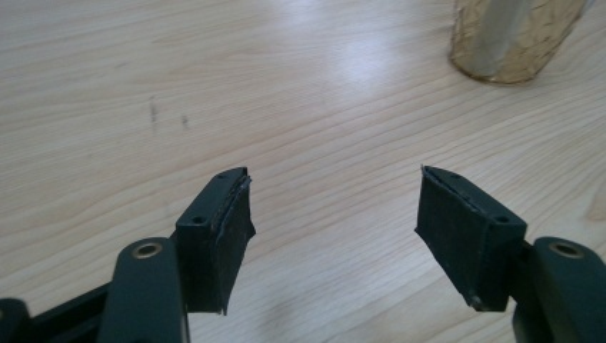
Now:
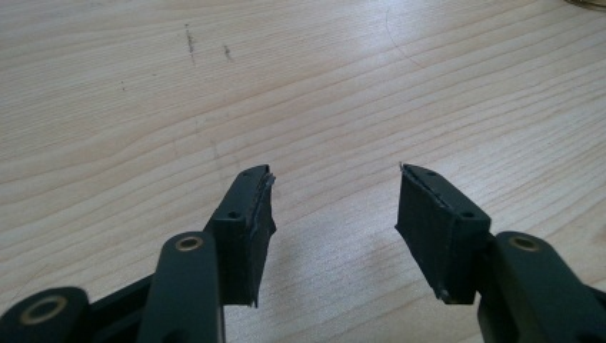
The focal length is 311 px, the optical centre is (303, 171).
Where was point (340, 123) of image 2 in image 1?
[278, 183]
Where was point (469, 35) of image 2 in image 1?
[390, 104]
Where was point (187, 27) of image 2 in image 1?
[152, 100]
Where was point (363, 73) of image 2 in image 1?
[301, 138]
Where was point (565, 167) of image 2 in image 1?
hidden
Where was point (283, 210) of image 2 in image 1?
hidden
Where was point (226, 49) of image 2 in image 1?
[184, 119]
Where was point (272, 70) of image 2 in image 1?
[223, 137]
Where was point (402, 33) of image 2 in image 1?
[335, 103]
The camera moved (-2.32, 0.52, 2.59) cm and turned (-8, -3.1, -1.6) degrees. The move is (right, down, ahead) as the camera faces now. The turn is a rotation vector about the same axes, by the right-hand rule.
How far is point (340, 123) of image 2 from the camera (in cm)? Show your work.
Same point in image 1: (278, 183)
Lens distortion: small
With the camera's turn undone = (278, 183) rotated by (8, 3.1, 1.6) degrees = (295, 139)
Parallax in x = 295 - 340 = -45 px
Pixels from centre = 295 - 303 = -8 px
Depth = (focal length * move right - pixels from centre * move ahead) / parallax = (311 * (-2.32) - (-8) * 2.59) / (-45) = (-721.52 - (-20.72)) / (-45) = -700.8 / (-45) = 15.6 cm
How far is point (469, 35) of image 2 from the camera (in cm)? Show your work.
Same point in image 1: (390, 104)
Lens distortion: small
With the camera's turn undone = (390, 104) rotated by (8, 3.1, 1.6) degrees = (415, 58)
Parallax in x = 415 - 469 = -54 px
Pixels from centre = 415 - 303 = 112 px
Depth = (focal length * move right - pixels from centre * move ahead) / parallax = (311 * (-2.32) - 112 * 2.59) / (-54) = (-721.52 - 290.08) / (-54) = -1011.6 / (-54) = 18.7 cm
